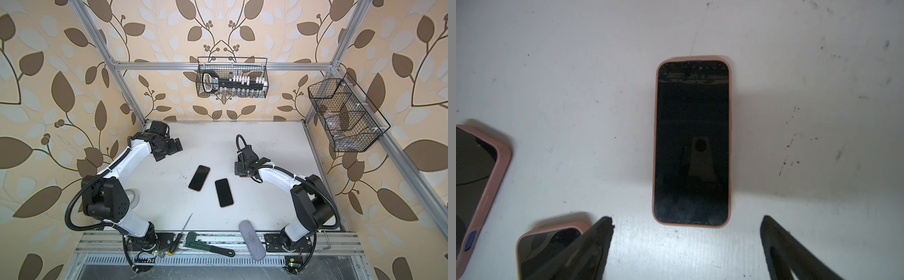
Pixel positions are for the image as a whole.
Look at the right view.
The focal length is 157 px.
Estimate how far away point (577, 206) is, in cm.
16.3
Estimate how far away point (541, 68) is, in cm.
17.8
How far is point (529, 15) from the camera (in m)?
0.185
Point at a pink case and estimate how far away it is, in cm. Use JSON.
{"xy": [691, 224], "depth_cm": 14.6}
